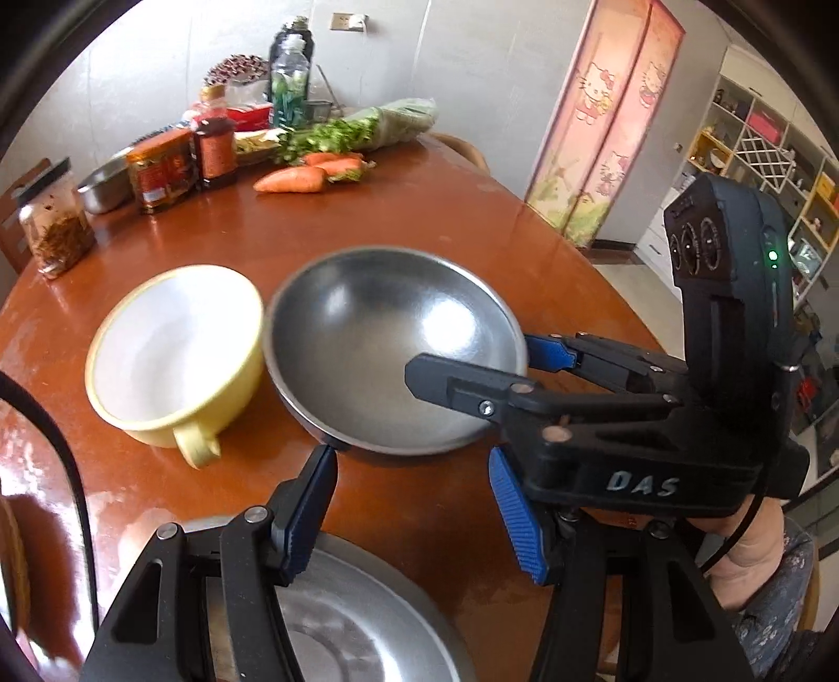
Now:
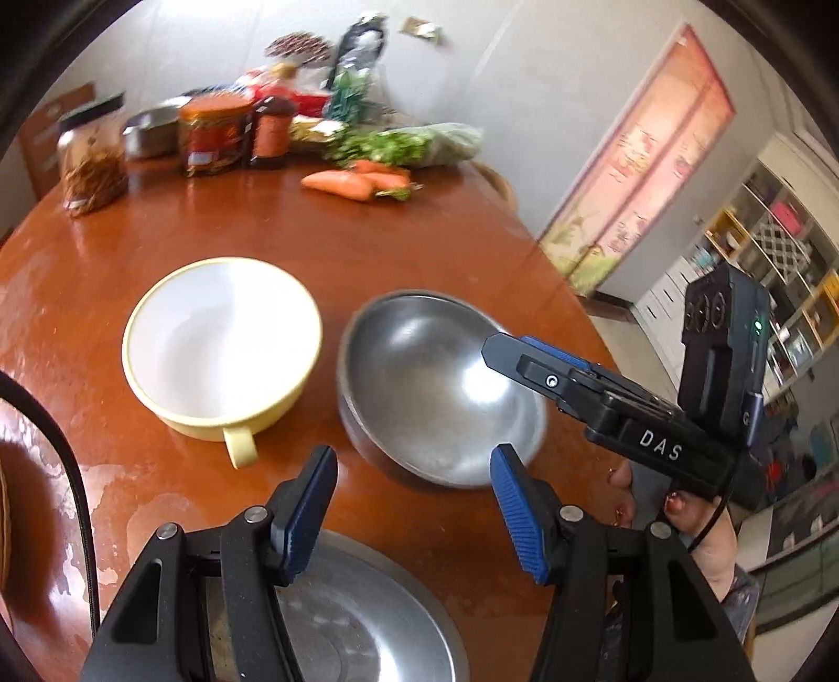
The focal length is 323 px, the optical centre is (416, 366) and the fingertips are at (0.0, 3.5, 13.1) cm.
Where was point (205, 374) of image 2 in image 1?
[173, 386]
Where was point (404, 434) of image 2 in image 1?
[366, 409]
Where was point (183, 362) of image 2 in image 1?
[151, 379]
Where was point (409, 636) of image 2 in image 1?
[406, 638]
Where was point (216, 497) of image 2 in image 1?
[195, 504]
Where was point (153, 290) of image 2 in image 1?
[112, 319]
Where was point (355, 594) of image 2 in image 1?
[345, 596]
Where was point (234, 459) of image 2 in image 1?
[190, 458]
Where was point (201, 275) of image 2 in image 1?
[154, 294]
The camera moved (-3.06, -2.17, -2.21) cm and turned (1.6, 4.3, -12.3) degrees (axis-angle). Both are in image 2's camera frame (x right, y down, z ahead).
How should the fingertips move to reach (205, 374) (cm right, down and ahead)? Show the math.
Match in image 1: (173, 386)
Lens distortion: too large to triangulate
Depth ≈ 16.6 cm
Right of the camera ≈ -12.8 cm
Down from the camera ≈ 0.5 cm
From the fingertips = (right, down, depth) - fingertips = (-12.8, 0.5, 16.6) - (0.0, 3.5, 13.1) = (-12.8, -3.0, 3.5) cm
If I closed now, would that point be between the fingertips? no
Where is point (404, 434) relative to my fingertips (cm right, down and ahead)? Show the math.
Match in image 1: (366, 409)
Lens distortion: small
With the camera's turn undone = (366, 409) rotated by (-1.6, -4.3, 12.3) degrees = (332, 404)
Disparity in x = 332 - 404 = -72 px
Pixels from centre = 332 - 416 = -84 px
Depth = (focal length * move right - pixels from centre * move ahead) / disparity = (323 * (-3.06) - (-84) * (-2.21)) / (-72) = (-988.38 - 185.64) / (-72) = -1174.02 / (-72) = 16.3 cm
Right of the camera = (x - centre x) * depth / focal length = (404 - 416) * 16.3 / 323 = -0.6 cm
Down from the camera = (y - centre y) * depth / focal length = (434 - 366) * 16.3 / 323 = 3.4 cm
From the fingertips = (right, down, depth) - fingertips = (-0.6, 3.4, 16.3) - (0.0, 3.5, 13.1) = (-0.6, -0.1, 3.2) cm
If I closed now, would that point be between the fingertips? no
